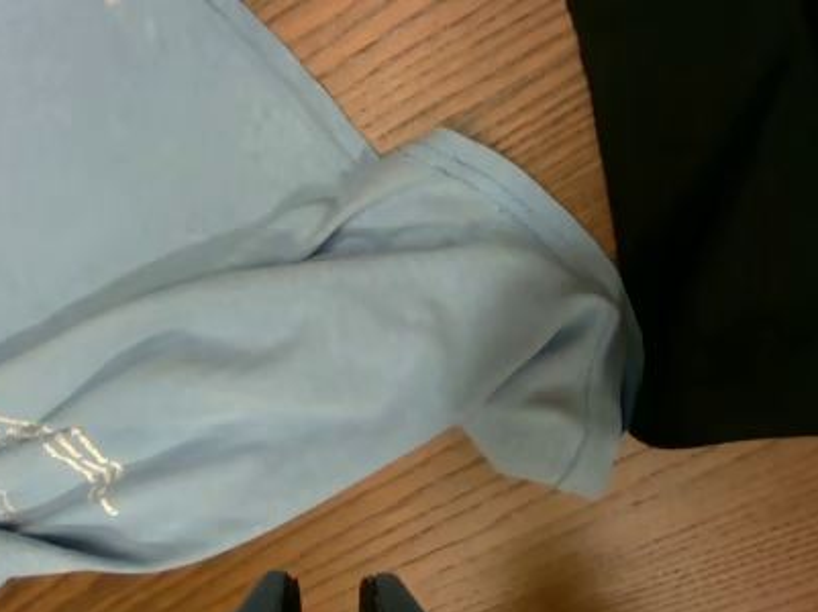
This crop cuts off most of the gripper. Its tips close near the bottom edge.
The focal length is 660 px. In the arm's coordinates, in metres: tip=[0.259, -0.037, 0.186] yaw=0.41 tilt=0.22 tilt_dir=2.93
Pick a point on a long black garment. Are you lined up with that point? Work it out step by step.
Long black garment: pixel (792, 109)
Going straight down, the gripper lands at: (413, 311)
Error right in the picture ≈ 0.123 m
Error up in the picture ≈ 0.078 m
Picture right, in the arm's axes = (cos(yaw), sin(yaw)) = (cos(0.41), sin(0.41)) = (0.917, 0.399)
Picture up, in the arm's axes = (-sin(yaw), cos(yaw)) = (-0.399, 0.917)
Move = error right * picture right + error up * picture up = 0.123 * (0.917, 0.399) + 0.078 * (-0.399, 0.917) = (0.082, 0.121) m
Target = tip + move = (0.259, -0.037) + (0.082, 0.121) = (0.341, 0.084) m
Length of the move = sqrt(0.082^2 + 0.121^2) = 0.146 m
Lined up (within 0.02 m)? 0.146 >= 0.02, so no
